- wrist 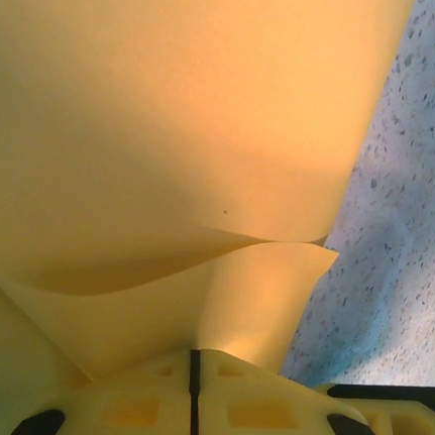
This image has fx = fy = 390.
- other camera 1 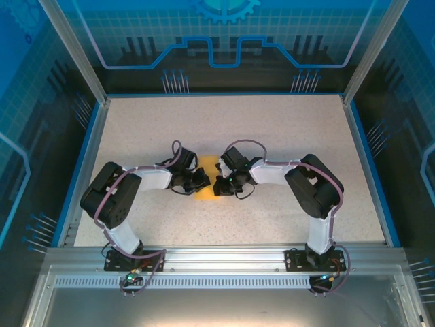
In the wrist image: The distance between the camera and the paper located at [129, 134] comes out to 2.5in.
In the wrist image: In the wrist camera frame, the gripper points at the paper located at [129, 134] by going up.
